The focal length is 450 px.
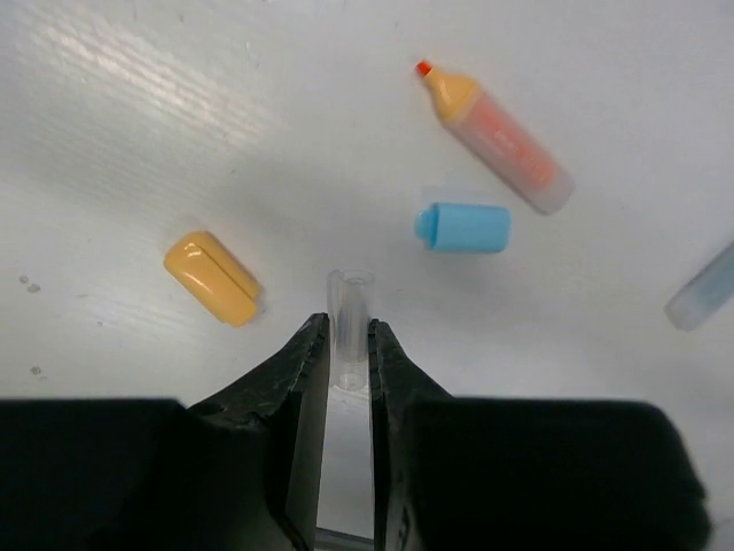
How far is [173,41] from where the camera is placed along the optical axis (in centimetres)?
18.6

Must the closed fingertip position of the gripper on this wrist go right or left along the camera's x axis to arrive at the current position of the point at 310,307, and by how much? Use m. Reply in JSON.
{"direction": "left", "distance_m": 0.022}

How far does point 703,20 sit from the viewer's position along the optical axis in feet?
0.796

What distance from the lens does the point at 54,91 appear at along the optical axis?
0.591 ft

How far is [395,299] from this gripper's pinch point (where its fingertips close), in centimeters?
8.9

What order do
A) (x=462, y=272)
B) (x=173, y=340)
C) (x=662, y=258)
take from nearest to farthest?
(x=173, y=340)
(x=462, y=272)
(x=662, y=258)

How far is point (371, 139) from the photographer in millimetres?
214

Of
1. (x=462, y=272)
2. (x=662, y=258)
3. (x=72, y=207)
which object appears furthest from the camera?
(x=662, y=258)

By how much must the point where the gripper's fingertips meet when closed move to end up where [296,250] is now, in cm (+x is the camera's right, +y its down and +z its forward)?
(-2.8, -3.1, 6.9)

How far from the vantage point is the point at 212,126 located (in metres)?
0.197

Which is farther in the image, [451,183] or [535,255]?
[535,255]

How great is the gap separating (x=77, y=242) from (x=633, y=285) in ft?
0.981

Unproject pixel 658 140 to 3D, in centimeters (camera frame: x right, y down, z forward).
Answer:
(16.5, -7.9, 25.3)

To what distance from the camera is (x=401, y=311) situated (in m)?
0.239

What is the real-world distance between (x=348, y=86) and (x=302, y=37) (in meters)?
0.028

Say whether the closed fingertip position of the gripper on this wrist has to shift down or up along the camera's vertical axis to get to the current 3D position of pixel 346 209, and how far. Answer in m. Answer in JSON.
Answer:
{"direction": "up", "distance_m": 0.051}

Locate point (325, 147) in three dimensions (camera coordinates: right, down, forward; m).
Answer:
(-0.020, -0.062, 0.210)

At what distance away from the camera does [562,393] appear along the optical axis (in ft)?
0.909

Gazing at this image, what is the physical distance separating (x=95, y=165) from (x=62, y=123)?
2.0 centimetres

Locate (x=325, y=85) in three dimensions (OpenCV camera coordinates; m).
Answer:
(-0.019, -0.088, 0.204)

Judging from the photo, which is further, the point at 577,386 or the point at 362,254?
the point at 577,386

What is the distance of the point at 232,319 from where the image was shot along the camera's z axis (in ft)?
0.661

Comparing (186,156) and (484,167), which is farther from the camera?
(484,167)

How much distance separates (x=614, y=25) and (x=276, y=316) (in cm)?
22.9

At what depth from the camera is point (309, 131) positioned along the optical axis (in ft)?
0.679

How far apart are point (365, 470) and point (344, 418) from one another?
0.036m

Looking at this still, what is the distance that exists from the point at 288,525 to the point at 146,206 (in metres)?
0.166
